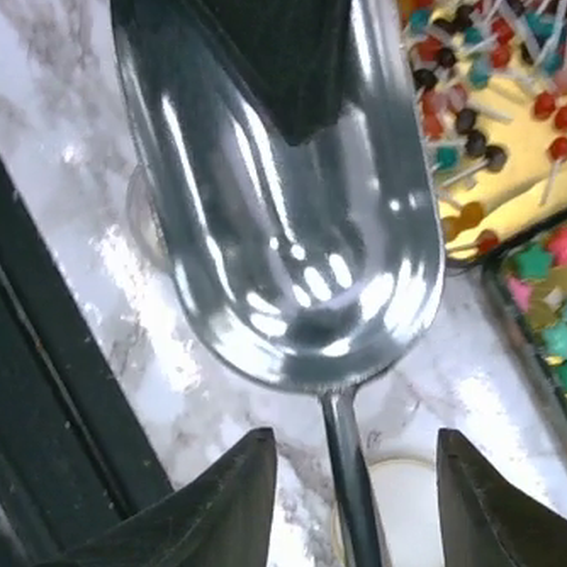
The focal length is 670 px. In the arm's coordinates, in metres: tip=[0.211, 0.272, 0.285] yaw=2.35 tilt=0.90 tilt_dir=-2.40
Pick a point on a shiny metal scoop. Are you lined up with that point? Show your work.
Shiny metal scoop: pixel (304, 250)
Where the gripper would land if lowered straight down: (355, 444)
Error right in the picture ≈ -0.011 m
Error up in the picture ≈ 0.043 m
Picture right, in the arm's axes = (cos(yaw), sin(yaw)) = (cos(2.35), sin(2.35)) = (-0.703, 0.711)
Picture up, in the arm's axes = (-sin(yaw), cos(yaw)) = (-0.711, -0.703)
Move = error right × picture right + error up × picture up = -0.011 × (-0.703, 0.711) + 0.043 × (-0.711, -0.703) = (-0.023, -0.038) m
Goal = tip + move = (0.211, 0.272) + (-0.023, -0.038) = (0.188, 0.234) m
Length of the move = √((-0.023)² + (-0.038)²) = 0.044 m
Lined up (within 0.02 m)? 0.044 ≥ 0.02, so no
